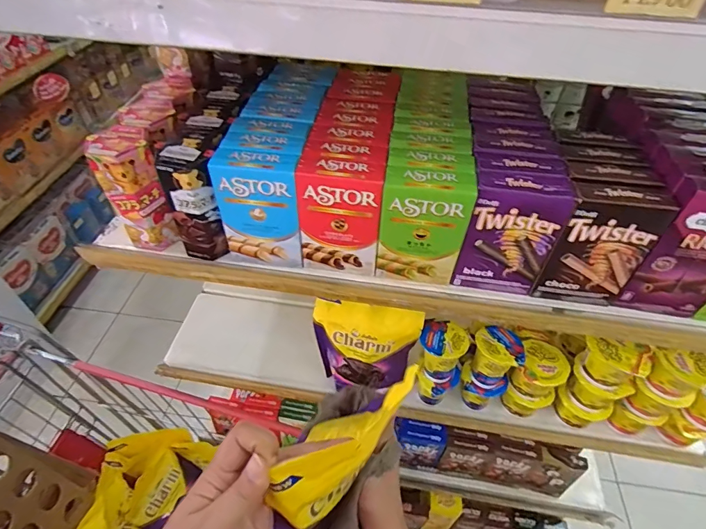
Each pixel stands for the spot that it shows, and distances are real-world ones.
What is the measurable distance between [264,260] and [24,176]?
1.53m

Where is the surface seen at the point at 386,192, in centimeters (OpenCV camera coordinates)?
(3.1, -6.8, 39.9)

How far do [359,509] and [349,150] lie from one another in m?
0.35

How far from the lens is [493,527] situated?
106.5 cm

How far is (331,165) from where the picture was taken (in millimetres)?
408

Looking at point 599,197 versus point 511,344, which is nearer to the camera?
point 599,197

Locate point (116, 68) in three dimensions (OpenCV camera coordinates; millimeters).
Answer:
(-1117, -926, 1965)

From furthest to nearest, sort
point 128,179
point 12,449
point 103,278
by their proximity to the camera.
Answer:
1. point 103,278
2. point 12,449
3. point 128,179

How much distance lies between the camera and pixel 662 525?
124.7 centimetres

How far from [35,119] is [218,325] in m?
1.29

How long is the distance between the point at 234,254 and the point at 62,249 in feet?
5.36

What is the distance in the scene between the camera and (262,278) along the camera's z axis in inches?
19.79

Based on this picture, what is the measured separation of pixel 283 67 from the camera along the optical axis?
578 mm

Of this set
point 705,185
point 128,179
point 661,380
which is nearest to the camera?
point 705,185

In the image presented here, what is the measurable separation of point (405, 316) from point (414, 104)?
0.27 m

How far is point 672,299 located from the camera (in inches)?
17.81

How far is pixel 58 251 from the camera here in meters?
1.70

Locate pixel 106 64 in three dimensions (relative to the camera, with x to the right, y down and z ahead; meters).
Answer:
(-1.127, -0.913, 1.904)

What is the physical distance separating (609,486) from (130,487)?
4.559 ft

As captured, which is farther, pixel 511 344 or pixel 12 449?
pixel 12 449

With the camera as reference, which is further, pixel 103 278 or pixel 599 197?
pixel 103 278

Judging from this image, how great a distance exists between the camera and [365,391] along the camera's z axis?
1.451ft

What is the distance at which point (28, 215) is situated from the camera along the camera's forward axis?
1.56m
